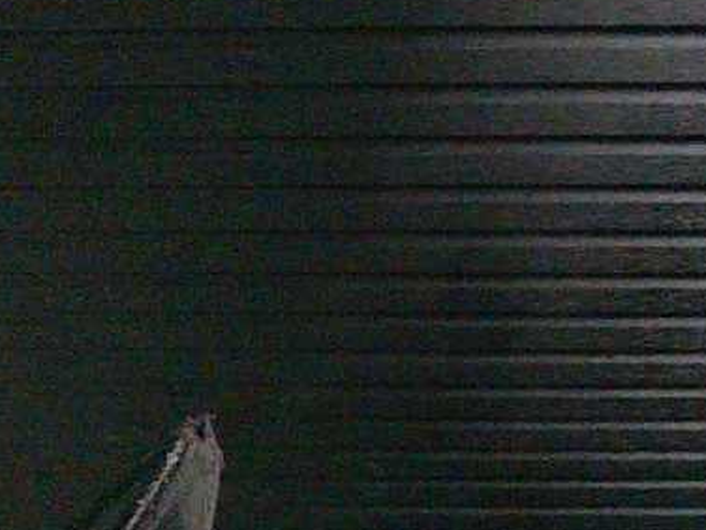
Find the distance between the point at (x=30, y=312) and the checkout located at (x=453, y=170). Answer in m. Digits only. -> 0.222
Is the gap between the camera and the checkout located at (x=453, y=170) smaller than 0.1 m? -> No.
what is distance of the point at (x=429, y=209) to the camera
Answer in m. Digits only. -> 0.336
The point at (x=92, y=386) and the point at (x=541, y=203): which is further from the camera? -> point at (x=92, y=386)
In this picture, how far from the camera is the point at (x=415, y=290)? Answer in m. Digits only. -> 0.361
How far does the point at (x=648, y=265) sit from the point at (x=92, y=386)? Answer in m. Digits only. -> 0.288
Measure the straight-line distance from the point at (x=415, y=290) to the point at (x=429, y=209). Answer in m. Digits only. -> 0.045
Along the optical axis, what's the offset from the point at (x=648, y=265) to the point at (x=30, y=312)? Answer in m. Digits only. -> 0.057
